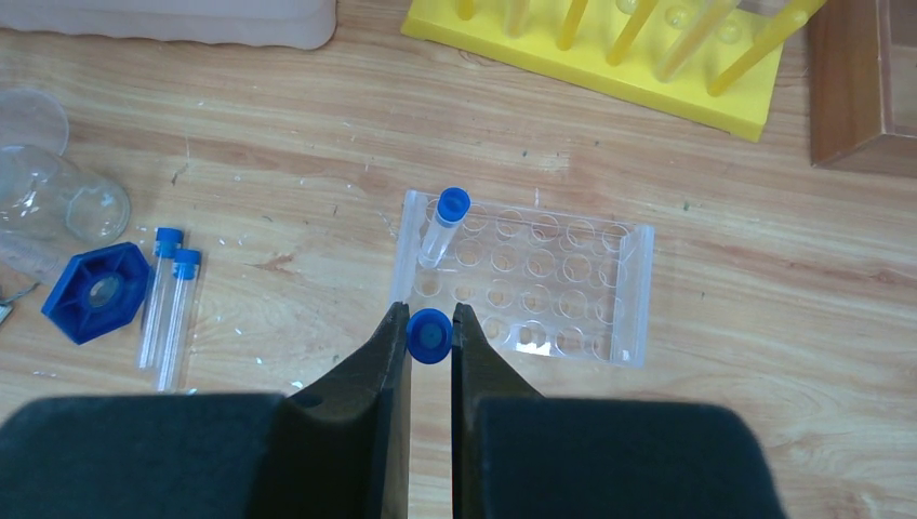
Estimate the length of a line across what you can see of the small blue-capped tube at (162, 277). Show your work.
Physical size ≈ 8.2 cm
Endpoints: (147, 369), (171, 228)
Size in pixels = √((171 - 147)² + (369 - 228)²) = 143 px
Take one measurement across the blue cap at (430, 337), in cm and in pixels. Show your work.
Physical size ≈ 1.4 cm
Endpoints: (430, 308), (430, 363)
Size in pixels = 363 - 308 = 55 px
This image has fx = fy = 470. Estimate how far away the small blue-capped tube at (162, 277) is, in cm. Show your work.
Distance = focal length × physical size / size in pixels = 470 × 8.2 / 143 = 27.0 cm
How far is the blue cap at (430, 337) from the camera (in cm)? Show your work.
Distance = focal length × physical size / size in pixels = 470 × 1.4 / 55 = 12.0 cm
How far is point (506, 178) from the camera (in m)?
0.284
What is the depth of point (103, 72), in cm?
29.5
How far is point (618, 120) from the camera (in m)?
0.291
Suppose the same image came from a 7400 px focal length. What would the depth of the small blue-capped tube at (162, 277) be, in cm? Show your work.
Distance = focal length × physical size / size in pixels = 7400 × 8.2 / 143 = 424.3 cm
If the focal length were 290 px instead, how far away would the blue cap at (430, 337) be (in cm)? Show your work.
Distance = focal length × physical size / size in pixels = 290 × 1.4 / 55 = 7.4 cm
